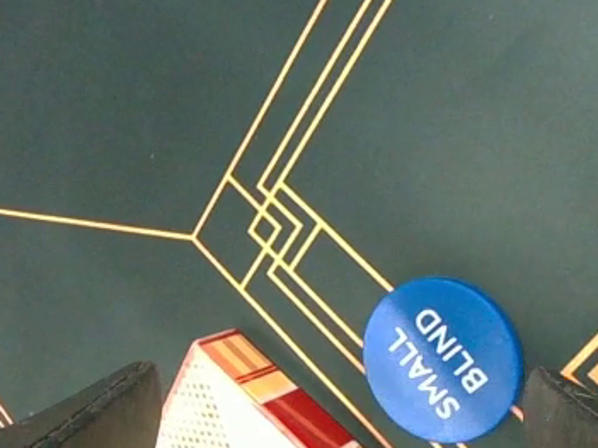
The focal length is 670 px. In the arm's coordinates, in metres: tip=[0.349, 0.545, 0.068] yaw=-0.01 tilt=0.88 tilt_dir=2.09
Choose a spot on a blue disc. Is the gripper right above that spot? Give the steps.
Blue disc: at (440, 344)
Going straight down, the gripper lands at: (436, 340)
Error right in the picture ≈ 0.001 m
Error up in the picture ≈ -0.001 m
Picture right, in the arm's axes = (cos(yaw), sin(yaw)) = (cos(-0.01), sin(-0.01)) = (1.000, -0.010)
Picture up, in the arm's axes = (-sin(yaw), cos(yaw)) = (0.010, 1.000)
Move = error right × picture right + error up × picture up = 0.001 × (1.000, -0.010) + (-0.001) × (0.010, 1.000) = (0.001, -0.001) m
Target = tip + move = (0.349, 0.545) + (0.001, -0.001) = (0.350, 0.544) m
Length of the move = √(0.001² + (-0.001)²) = 0.001 m
Lined up (within 0.02 m)? 0.001 < 0.02, so yes
